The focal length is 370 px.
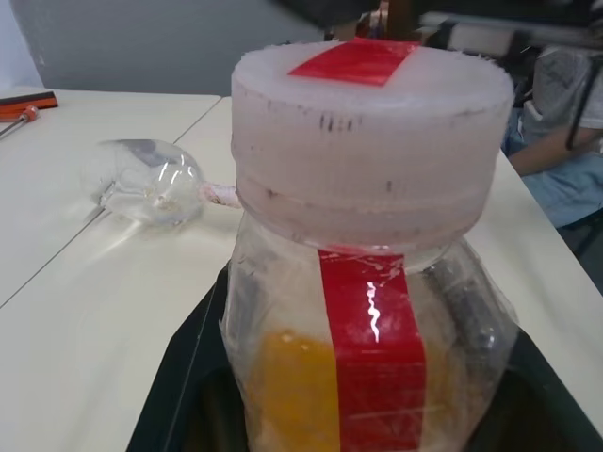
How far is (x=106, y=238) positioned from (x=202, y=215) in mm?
79

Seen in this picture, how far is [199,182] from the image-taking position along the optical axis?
284 mm

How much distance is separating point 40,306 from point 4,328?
2.2 cm

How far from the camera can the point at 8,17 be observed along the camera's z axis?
68.9cm

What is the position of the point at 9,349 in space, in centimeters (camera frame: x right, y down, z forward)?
(-17.5, 7.3, 21.8)

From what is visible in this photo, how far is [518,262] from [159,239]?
28.2 cm

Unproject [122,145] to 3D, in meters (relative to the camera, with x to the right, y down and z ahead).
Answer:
(-0.141, -0.064, 0.289)

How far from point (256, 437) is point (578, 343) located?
238 mm

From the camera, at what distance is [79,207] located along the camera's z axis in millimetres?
343

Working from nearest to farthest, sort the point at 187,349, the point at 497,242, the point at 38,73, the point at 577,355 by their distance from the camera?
the point at 187,349 → the point at 577,355 → the point at 497,242 → the point at 38,73

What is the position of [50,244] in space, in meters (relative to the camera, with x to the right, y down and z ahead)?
(-0.206, 0.014, 0.300)

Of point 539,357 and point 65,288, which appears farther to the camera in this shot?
point 65,288

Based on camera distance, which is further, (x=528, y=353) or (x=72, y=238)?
(x=72, y=238)

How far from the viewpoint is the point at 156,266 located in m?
0.28

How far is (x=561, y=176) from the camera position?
0.94 meters

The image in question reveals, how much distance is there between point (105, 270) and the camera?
275mm

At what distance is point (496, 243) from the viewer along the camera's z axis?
29.8 centimetres

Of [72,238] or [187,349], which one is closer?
[187,349]

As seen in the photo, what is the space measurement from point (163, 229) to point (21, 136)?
1.129 feet

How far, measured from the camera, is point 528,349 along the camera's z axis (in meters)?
0.07

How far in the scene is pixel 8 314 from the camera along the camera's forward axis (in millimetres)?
241

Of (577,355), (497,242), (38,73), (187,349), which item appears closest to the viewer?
(187,349)

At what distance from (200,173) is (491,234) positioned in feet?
0.80
